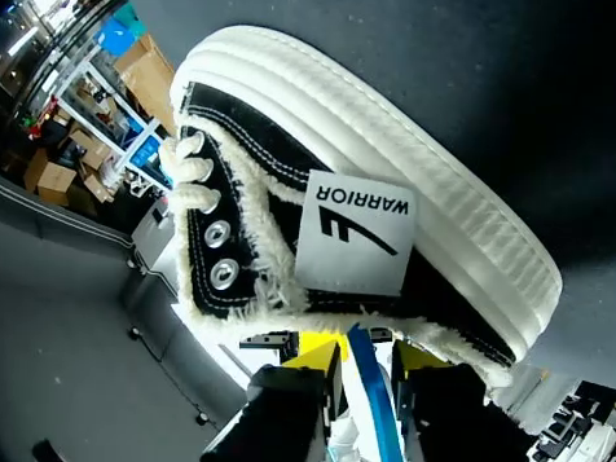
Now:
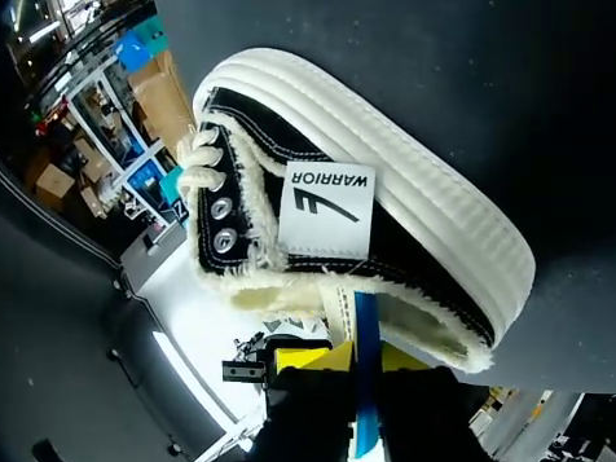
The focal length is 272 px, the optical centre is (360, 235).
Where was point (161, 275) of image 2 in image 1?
[172, 249]
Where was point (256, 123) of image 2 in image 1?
[246, 130]
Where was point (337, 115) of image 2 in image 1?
[344, 115]
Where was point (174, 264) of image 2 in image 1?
hidden
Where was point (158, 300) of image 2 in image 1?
[173, 272]
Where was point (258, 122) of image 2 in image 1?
[247, 129]
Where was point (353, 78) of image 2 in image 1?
[361, 62]
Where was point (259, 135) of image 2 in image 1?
[252, 146]
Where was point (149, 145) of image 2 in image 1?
[147, 122]
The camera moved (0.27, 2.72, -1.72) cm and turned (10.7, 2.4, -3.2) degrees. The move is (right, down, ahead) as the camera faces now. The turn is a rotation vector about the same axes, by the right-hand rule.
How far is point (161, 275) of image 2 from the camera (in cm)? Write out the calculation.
Same point in image 1: (172, 249)
Lens distortion: too large to triangulate
Depth by eye ≈ 244.1 cm
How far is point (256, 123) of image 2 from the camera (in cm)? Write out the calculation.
Same point in image 1: (246, 130)
Lens distortion: too large to triangulate
Depth by eye ≈ 11.6 cm
